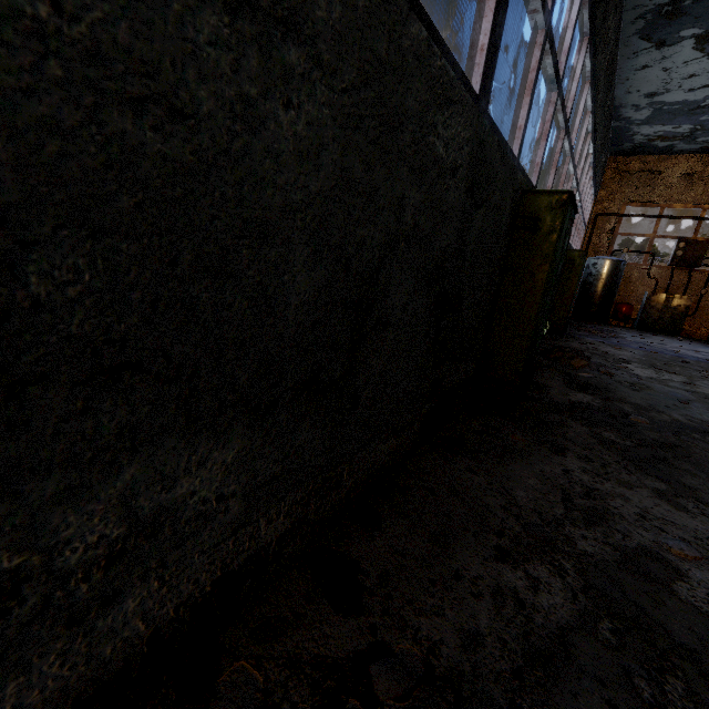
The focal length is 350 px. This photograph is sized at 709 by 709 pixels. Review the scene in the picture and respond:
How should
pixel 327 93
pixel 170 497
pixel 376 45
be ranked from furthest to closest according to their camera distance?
pixel 376 45 > pixel 327 93 > pixel 170 497

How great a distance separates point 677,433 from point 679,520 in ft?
7.11

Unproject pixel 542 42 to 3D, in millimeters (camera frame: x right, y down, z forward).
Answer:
(1733, -2878, 3271)

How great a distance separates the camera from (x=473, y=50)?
2.34 meters

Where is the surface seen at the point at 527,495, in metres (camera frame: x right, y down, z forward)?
(1.32, 1.08, 2.70)

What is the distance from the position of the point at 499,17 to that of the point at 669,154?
1750 centimetres

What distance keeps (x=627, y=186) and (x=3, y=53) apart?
1995 cm

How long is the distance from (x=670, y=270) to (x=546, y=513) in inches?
688

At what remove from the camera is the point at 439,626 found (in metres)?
1.64

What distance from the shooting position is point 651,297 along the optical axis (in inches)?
565

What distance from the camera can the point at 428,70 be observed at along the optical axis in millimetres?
1710

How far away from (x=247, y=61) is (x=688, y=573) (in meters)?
3.35

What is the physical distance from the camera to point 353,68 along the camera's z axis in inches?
50.9

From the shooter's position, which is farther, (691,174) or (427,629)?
(691,174)

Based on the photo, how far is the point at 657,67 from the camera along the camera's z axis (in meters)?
8.74

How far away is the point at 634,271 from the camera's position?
1532 centimetres

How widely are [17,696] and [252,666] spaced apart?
0.77m

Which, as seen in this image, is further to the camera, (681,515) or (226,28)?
(681,515)

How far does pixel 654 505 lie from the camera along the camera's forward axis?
9.12 feet

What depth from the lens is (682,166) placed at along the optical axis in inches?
550

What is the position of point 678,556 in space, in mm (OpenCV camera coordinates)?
(2076, 1295, 2271)

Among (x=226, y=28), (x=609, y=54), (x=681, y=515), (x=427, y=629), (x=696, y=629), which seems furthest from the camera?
(x=609, y=54)

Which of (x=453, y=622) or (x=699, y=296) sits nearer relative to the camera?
(x=453, y=622)
